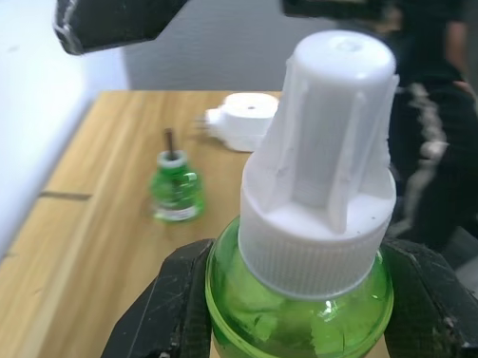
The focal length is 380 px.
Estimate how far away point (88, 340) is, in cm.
22.0
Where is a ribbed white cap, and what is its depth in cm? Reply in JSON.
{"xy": [325, 179], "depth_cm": 5.6}
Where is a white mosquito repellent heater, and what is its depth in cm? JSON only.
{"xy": [243, 119], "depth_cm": 37.2}
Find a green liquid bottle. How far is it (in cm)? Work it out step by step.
Location: (296, 330)
Opposite edges: (239, 212), (390, 216)
Apparent size = sqrt((390 - 239)^2 + (216 - 212)^2) = 151 px
Physical size ≈ 2.5 cm
Distance from the camera = focal length * physical size / apparent size = 380 * 2.5 / 151 = 6.3 cm
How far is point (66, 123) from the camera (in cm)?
41.0
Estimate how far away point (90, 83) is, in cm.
48.6
